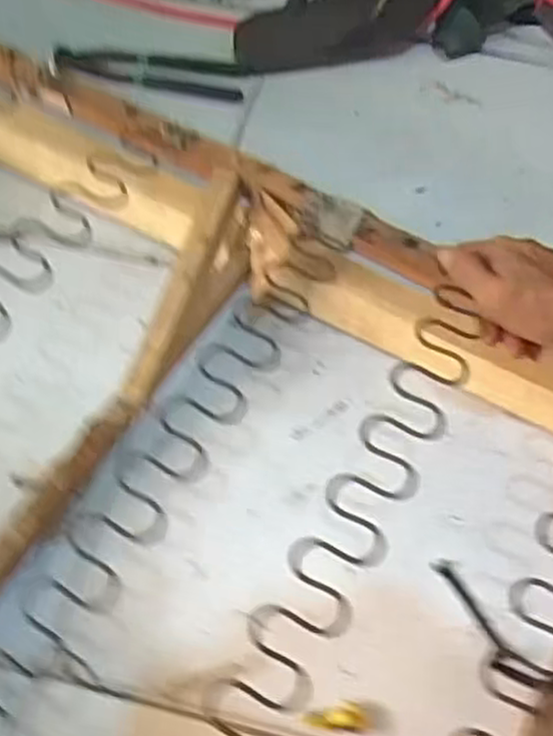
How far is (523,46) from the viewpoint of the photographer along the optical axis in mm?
957

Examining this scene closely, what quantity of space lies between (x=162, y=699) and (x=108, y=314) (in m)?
0.36

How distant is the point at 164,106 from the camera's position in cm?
89.7

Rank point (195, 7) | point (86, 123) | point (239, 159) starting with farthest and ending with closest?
point (195, 7)
point (86, 123)
point (239, 159)

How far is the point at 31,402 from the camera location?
2.333ft

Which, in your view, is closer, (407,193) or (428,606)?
(428,606)

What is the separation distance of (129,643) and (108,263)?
1.227 feet

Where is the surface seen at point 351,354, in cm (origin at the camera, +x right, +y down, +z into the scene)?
(7.0, -1.1, 73.6)

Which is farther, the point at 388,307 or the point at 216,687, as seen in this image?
the point at 388,307

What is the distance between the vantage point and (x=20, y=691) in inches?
22.84

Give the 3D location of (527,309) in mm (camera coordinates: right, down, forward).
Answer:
(181, -41, 567)

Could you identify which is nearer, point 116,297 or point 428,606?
point 428,606

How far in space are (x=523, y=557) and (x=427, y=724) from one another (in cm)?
15.7

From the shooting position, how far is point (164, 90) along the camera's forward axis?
35.72 inches

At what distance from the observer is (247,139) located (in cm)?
87.5

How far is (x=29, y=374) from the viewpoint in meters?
0.72

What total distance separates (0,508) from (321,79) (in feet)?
1.97

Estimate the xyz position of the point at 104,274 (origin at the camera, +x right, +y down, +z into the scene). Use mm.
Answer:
(-170, -91, 773)

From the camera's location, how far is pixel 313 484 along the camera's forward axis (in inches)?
26.42

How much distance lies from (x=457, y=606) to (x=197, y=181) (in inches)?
16.67

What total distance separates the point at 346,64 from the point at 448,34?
0.13m

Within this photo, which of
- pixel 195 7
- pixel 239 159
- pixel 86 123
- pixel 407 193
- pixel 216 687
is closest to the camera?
pixel 216 687

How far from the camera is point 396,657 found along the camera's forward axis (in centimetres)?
59.3
